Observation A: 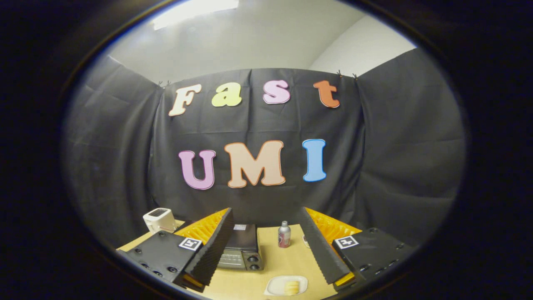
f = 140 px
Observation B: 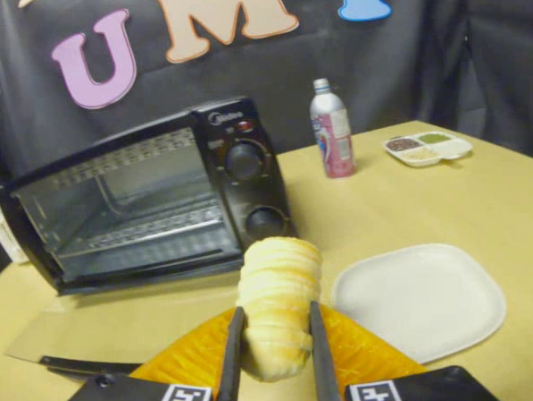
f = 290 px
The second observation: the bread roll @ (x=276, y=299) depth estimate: 13.4 centimeters
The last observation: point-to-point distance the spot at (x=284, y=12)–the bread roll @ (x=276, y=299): 75.9 centimeters
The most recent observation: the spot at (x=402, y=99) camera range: 70.3 centimeters
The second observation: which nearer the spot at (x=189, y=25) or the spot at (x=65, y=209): the spot at (x=65, y=209)
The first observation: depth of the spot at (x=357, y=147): 83.8 centimeters
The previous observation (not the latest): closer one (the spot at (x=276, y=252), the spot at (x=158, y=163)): the spot at (x=276, y=252)
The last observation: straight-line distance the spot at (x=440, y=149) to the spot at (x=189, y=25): 68.5 centimeters
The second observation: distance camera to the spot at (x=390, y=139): 60.0 centimeters
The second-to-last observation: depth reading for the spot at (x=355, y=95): 86.2 centimeters
